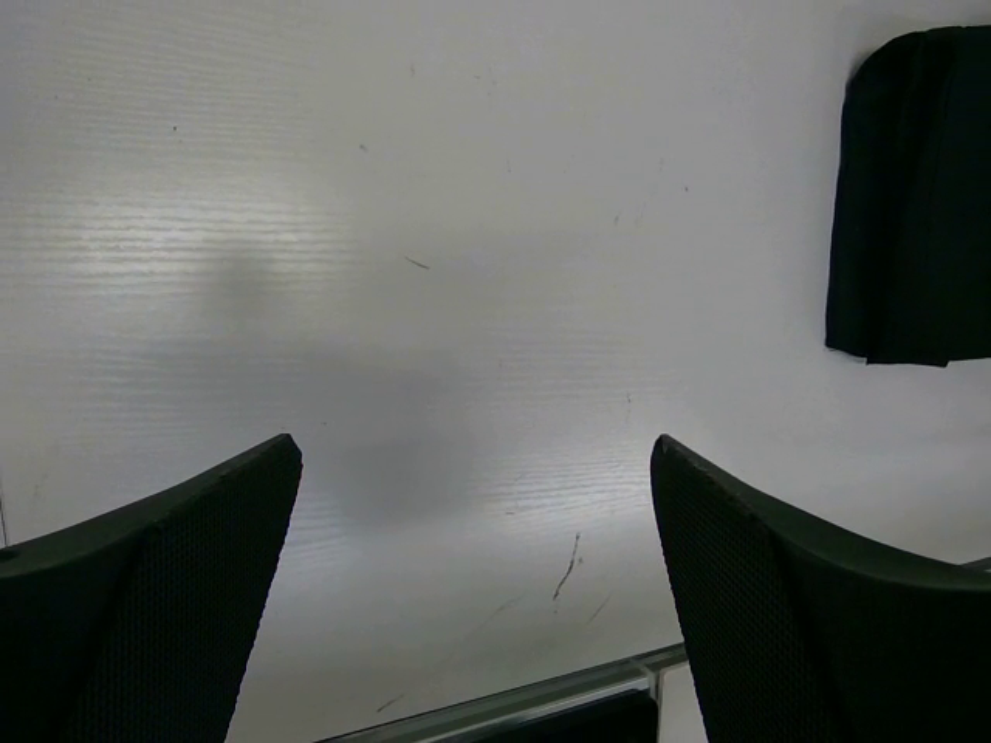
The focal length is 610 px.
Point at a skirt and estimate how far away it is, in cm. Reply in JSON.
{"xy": [914, 202], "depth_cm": 39.1}
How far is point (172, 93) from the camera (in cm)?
24.4
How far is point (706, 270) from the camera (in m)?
0.36
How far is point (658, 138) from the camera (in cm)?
33.5
